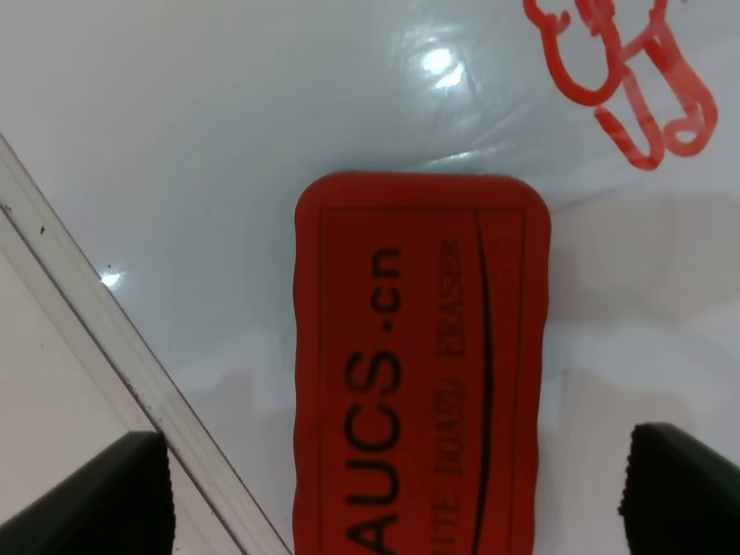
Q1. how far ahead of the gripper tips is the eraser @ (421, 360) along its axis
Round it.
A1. About 0.04 metres

